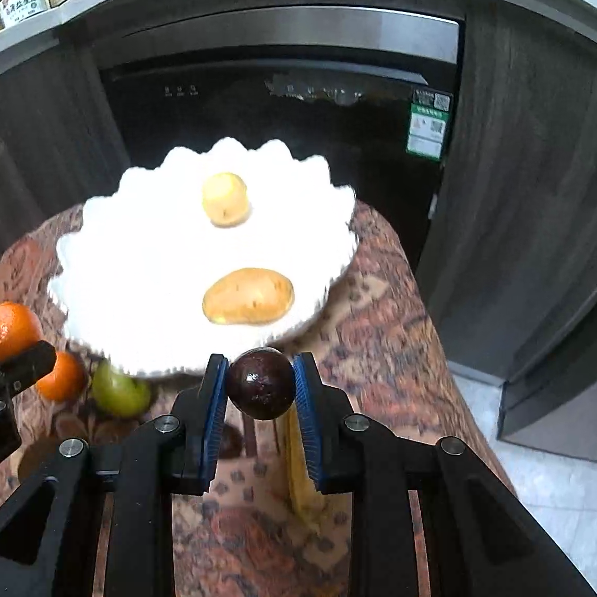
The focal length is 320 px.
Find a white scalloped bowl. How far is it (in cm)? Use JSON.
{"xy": [143, 259], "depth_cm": 33.2}
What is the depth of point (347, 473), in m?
0.061
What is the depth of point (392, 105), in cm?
31.3
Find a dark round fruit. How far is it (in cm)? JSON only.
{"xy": [259, 379], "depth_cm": 10.5}
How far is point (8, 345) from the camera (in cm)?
12.8
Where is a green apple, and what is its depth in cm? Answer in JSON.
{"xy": [123, 395], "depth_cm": 21.0}
